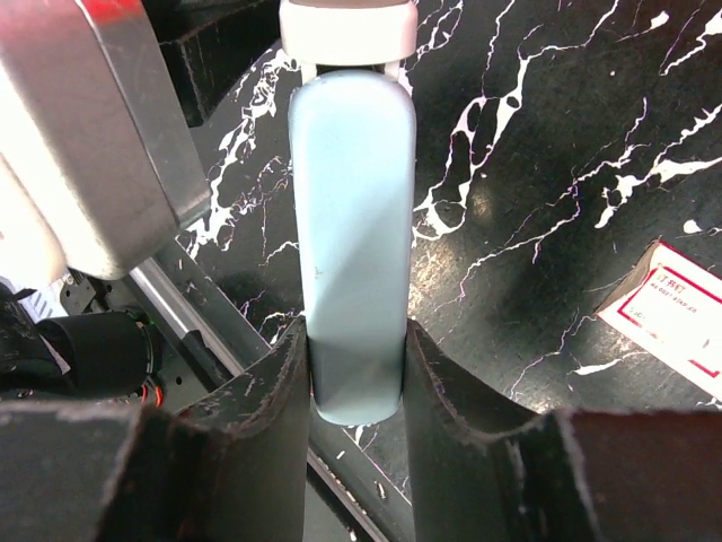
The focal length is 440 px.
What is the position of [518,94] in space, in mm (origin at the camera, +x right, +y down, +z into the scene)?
(75, -89, 216)

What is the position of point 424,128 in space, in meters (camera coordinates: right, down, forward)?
(0.032, -0.080, 0.238)

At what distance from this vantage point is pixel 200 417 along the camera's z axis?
7.2 centimetres

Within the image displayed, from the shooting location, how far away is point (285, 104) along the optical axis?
0.278 m

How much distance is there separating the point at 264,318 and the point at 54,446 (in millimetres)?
261

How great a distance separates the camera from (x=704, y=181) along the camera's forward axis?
0.183 metres

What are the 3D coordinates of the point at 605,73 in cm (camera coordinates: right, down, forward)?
(10.9, -9.2, 19.9)

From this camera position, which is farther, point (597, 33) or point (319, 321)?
point (597, 33)

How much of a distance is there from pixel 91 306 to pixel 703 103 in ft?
1.362

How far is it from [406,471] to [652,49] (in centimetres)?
23.8

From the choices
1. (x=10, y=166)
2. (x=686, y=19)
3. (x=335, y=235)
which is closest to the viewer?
(x=10, y=166)

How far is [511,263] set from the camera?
21.9 cm

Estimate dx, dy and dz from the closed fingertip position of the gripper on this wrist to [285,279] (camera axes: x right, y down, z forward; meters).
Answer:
(-0.049, -0.017, 0.132)

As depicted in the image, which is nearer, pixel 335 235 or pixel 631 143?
pixel 335 235

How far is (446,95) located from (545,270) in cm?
10.4

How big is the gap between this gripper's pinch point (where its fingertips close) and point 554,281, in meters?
0.112

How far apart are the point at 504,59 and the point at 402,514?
10.27 inches

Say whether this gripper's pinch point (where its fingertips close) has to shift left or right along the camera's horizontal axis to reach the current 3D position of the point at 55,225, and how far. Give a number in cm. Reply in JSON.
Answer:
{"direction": "left", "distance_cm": 4.4}

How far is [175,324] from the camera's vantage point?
1.064 feet

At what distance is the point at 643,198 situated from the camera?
0.193m

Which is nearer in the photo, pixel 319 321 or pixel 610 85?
pixel 319 321

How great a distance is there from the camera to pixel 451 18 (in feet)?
0.754

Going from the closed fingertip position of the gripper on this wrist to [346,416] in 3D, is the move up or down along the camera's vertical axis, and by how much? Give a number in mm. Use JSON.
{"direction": "down", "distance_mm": 22}

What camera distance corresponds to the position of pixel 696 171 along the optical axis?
184 mm

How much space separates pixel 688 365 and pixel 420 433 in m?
0.143

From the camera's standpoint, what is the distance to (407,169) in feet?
0.327

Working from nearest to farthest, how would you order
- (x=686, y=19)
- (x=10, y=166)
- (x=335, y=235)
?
(x=10, y=166) → (x=335, y=235) → (x=686, y=19)
